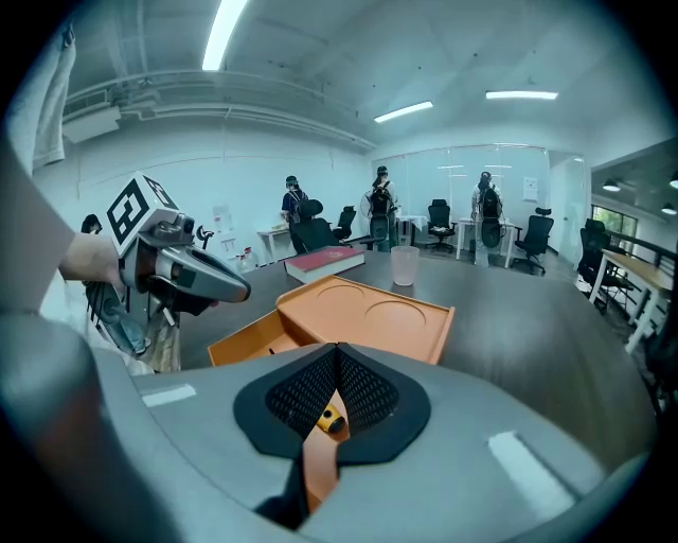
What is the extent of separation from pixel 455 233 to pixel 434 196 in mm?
1015

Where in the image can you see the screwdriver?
(331,421)

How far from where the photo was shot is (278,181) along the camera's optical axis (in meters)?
2.979

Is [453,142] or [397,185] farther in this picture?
[397,185]

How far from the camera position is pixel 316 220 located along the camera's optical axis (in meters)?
1.539

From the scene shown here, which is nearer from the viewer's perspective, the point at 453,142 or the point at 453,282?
the point at 453,282

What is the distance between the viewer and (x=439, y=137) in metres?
2.728

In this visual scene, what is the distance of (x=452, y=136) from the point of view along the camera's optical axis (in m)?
2.505

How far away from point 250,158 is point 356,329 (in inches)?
142.33

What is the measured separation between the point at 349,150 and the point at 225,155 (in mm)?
3094

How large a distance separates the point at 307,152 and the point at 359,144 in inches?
62.99

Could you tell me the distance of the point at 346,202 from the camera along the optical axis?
4161mm

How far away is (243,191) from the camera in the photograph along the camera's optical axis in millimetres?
2610

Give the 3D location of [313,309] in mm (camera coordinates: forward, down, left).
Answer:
(241, 66, 41)

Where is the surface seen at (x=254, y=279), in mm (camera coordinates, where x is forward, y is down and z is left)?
(586, 51, 334)

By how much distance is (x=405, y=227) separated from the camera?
3644 millimetres

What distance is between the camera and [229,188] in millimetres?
2435

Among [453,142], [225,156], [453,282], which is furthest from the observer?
[453,142]
